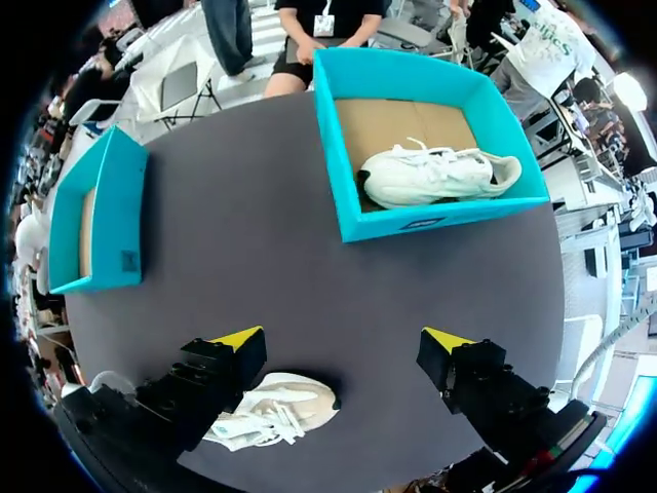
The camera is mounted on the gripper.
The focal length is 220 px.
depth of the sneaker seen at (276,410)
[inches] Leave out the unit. 9.0
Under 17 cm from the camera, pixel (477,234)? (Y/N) N
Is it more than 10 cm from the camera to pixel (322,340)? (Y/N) Y
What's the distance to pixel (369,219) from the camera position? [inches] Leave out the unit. 8.0
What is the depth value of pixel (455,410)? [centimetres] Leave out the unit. 6.3
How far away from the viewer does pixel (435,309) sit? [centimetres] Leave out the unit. 34.5
